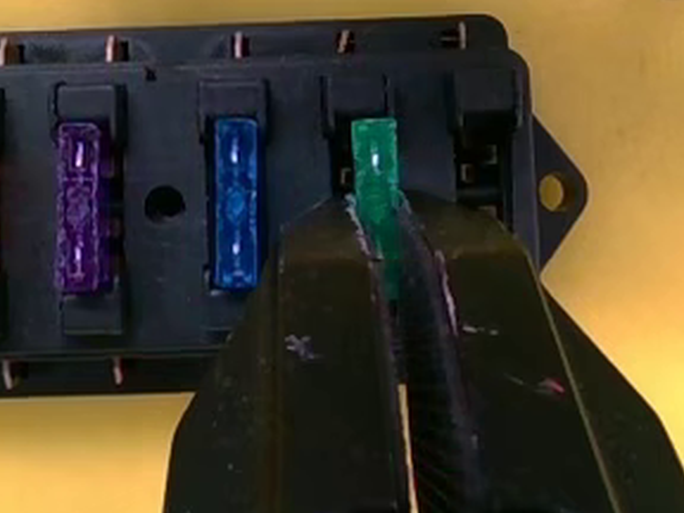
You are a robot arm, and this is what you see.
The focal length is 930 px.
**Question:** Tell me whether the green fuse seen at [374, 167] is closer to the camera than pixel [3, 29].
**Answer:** Yes.

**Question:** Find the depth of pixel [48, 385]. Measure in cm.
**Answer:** About 12.5 cm from the camera.

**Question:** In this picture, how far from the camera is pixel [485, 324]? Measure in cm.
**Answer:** I'd say 7.1 cm.

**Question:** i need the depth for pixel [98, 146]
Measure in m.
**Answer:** Somewhere near 0.111 m.

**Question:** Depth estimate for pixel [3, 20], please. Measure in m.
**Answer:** The camera is 0.137 m from pixel [3, 20].

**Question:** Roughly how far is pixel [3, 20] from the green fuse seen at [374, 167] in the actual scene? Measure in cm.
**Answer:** It's about 6.9 cm.

